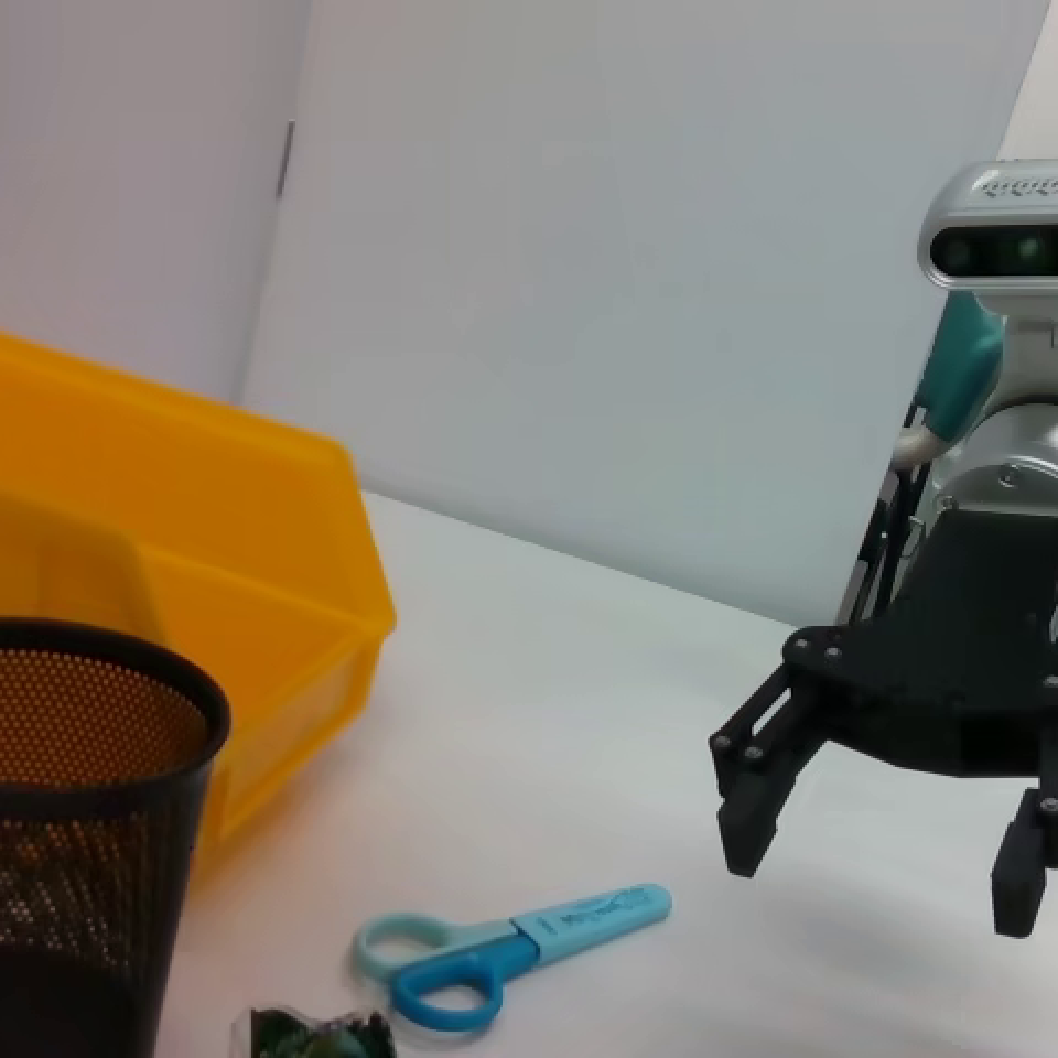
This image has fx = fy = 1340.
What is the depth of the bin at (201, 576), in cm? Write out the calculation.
True span ≈ 19.4 cm
Edges: (16, 338), (323, 746)
Span in pixels = √((323 - 16)² + (746 - 338)²) = 511 px
Distance from the camera = focal length × true span / span in pixels = 1340 × 19.4 / 511 = 50.9 cm
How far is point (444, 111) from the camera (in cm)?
79.1
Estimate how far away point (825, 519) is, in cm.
82.4
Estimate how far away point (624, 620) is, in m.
0.750
